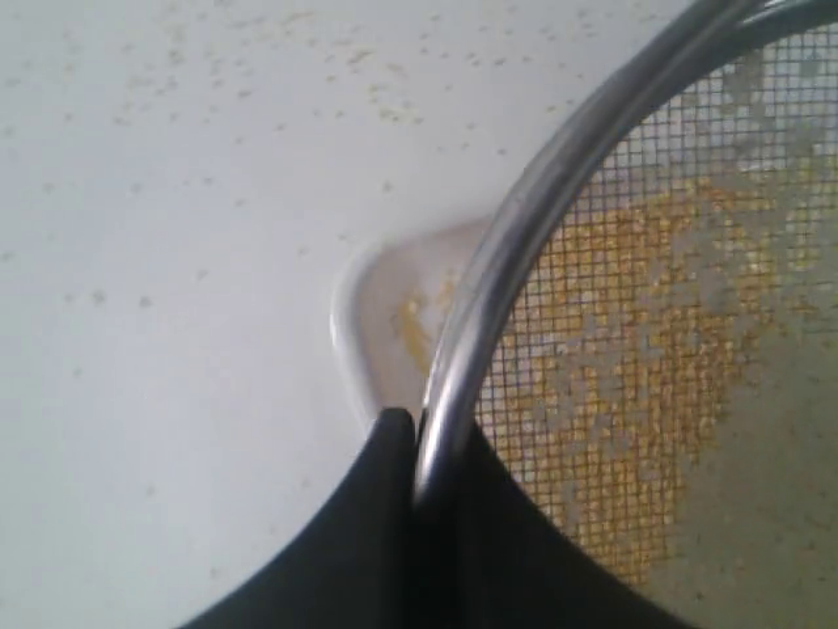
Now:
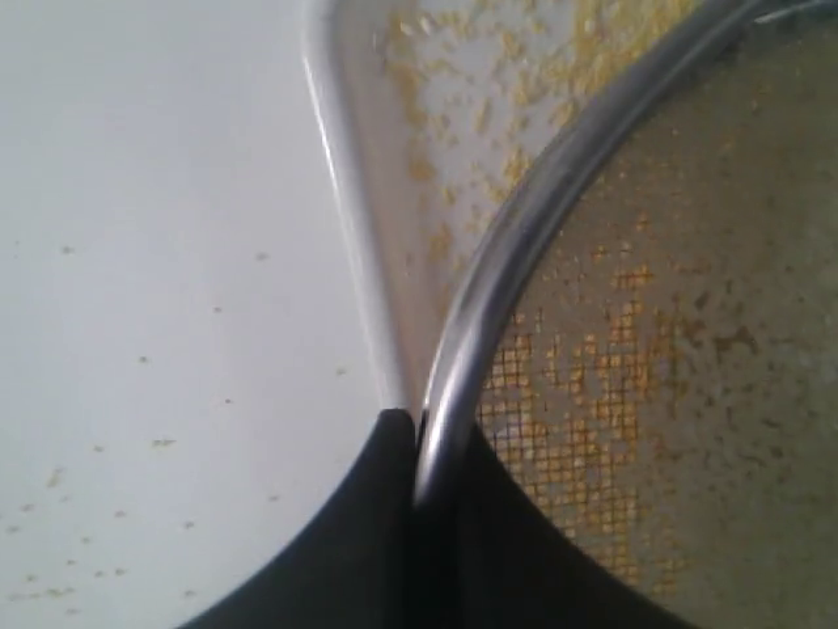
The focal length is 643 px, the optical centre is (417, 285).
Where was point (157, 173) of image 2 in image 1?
[208, 430]
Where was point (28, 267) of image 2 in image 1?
[106, 518]
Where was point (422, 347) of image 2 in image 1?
hidden
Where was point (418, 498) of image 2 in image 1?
on the gripper
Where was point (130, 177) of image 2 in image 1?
[186, 435]
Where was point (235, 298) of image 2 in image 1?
[273, 526]
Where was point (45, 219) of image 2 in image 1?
[120, 476]
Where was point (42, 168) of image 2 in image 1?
[118, 436]
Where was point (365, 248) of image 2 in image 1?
hidden
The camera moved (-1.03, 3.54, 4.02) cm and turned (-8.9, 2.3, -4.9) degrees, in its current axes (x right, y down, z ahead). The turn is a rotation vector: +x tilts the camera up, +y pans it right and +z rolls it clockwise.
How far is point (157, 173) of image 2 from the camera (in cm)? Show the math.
Match in image 1: (208, 430)
Lens distortion: small
Without the rotation = (208, 430) rotated by (8.9, -2.3, 4.9) degrees = (176, 310)
Parallax in y = 310 − 173 = 137 px
Pixels from centre = 310 − 285 = 25 px
Depth = (focal length × move down − pixels from centre × move ahead) ÷ parallax = (643 × 3.54 − 25 × 4.02) ÷ 137 = (2276.22 − 100.5) ÷ 137 = 2175.72 ÷ 137 = 15.9 cm
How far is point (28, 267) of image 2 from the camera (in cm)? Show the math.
Match in image 1: (106, 518)
Lens distortion: small
Without the rotation = (106, 518) rotated by (8.9, -2.3, 4.9) degrees = (72, 386)
Parallax in y = 386 − 267 = 119 px
Pixels from centre = 386 − 285 = 101 px
Depth = (focal length × move down − pixels from centre × move ahead) ÷ parallax = (643 × 3.54 − 101 × 4.02) ÷ 119 = (2276.22 − 406.02) ÷ 119 = 1870.2 ÷ 119 = 15.7 cm
